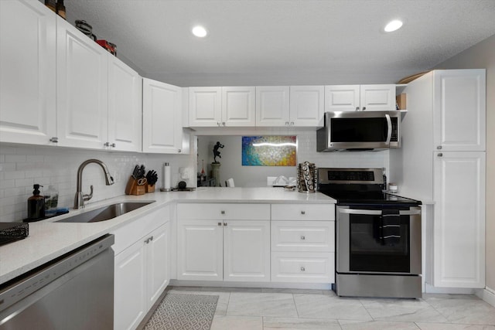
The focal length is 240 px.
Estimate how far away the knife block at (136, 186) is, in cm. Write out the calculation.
Endpoints: (126, 185), (146, 185)
Real span: about 21.4 cm
Apparent span = 146 - 126 = 20 px
Distance from the camera = focal length * real span / apparent span = 240 * 21.4 / 20 = 256.8 cm
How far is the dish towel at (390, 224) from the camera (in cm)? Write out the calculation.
Endpoints: (390, 209), (391, 243)
Real span: about 31.2 cm
Apparent span = sqrt((391 - 390)^2 + (243 - 209)^2) = 34 px
Distance from the camera = focal length * real span / apparent span = 240 * 31.2 / 34 = 220.2 cm
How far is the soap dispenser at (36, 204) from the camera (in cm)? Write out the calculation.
Endpoints: (36, 183), (36, 220)
Real span: about 22.3 cm
Apparent span = 220 - 183 = 37 px
Distance from the camera = focal length * real span / apparent span = 240 * 22.3 / 37 = 144.6 cm
